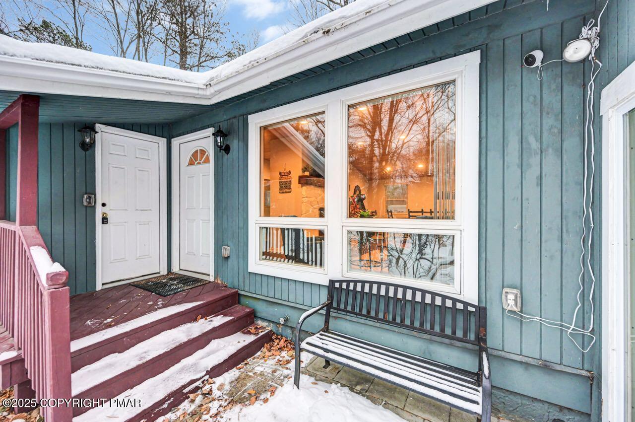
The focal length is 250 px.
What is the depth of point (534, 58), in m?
1.539
